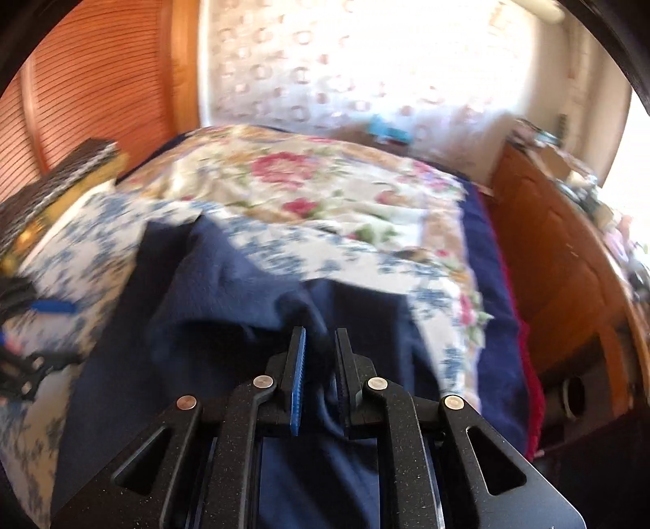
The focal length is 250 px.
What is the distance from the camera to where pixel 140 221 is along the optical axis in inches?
9.91

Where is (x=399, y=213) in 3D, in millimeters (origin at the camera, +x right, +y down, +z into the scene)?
(264, -183, 777)

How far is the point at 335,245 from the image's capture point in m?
0.252

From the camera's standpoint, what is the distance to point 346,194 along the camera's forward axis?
83.0 centimetres

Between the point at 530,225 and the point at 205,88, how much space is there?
2.584 m

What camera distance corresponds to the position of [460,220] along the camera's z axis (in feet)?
2.652

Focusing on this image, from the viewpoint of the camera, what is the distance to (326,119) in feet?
5.371

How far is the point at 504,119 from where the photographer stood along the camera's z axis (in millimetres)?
1184

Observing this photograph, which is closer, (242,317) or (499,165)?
(242,317)

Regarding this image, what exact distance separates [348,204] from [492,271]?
0.507m

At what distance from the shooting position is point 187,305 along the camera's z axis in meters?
0.113

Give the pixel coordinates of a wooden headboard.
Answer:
[102, 90]

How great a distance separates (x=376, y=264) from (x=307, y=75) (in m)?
1.813

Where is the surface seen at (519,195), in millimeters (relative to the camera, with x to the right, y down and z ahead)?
(1279, -471, 1153)

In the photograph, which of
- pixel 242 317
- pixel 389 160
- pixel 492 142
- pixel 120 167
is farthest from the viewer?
pixel 492 142

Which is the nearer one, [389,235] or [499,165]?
[389,235]

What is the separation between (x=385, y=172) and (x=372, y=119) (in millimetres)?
900

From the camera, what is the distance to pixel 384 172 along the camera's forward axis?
38.11 inches
